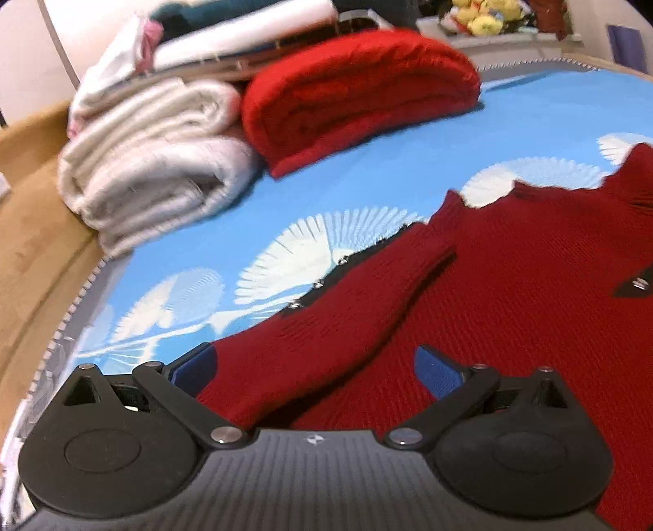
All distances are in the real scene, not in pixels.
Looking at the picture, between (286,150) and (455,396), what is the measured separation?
681mm

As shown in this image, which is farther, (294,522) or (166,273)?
(166,273)

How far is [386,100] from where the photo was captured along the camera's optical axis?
59.0 centimetres

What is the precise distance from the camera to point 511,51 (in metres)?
0.848

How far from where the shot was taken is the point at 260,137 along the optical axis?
2.060 ft

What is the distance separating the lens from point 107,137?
2.035ft

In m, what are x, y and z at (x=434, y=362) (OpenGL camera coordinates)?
(0.049, -0.037, -0.119)

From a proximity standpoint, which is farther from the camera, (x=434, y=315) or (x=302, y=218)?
(x=302, y=218)

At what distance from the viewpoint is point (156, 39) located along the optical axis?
0.579 metres

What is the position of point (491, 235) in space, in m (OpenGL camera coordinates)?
(0.180, 0.040, -0.278)

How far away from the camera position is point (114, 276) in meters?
0.698

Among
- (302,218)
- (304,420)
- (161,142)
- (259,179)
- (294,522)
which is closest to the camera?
(294,522)

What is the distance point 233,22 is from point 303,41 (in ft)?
0.653

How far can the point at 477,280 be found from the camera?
0.247 m

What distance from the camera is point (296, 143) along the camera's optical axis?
657mm

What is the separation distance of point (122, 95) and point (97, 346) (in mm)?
623

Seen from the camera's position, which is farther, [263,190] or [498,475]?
[263,190]

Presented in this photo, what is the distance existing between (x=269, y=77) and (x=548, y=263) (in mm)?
644

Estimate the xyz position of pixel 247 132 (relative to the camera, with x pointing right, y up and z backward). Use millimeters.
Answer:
(-162, 324, -632)

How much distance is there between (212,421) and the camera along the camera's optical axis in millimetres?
66

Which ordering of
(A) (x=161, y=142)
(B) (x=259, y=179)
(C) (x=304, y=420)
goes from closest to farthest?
(C) (x=304, y=420) < (A) (x=161, y=142) < (B) (x=259, y=179)

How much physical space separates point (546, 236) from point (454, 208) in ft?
0.367

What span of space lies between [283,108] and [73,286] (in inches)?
30.29
